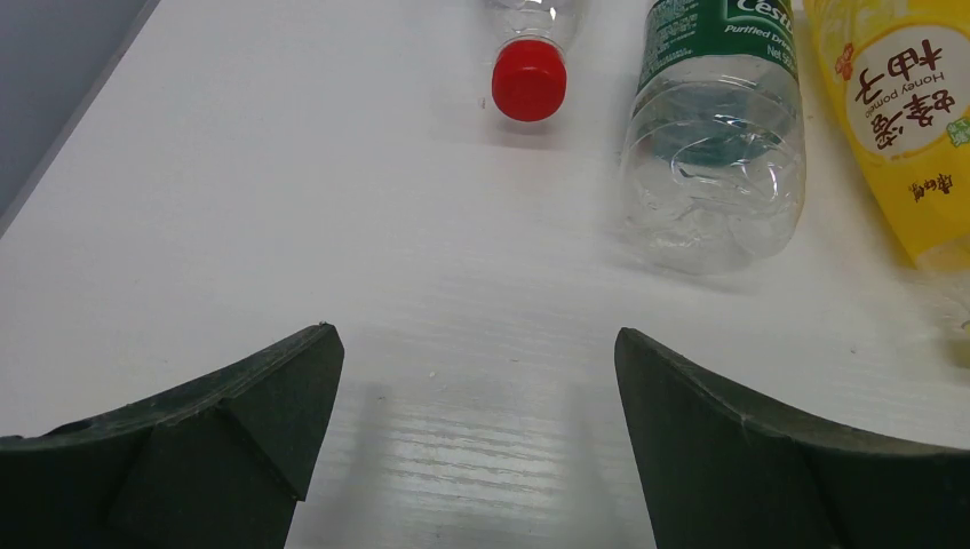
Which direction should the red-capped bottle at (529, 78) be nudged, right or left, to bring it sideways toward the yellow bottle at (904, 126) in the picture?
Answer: right
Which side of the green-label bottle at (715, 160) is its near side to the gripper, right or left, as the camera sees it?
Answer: left
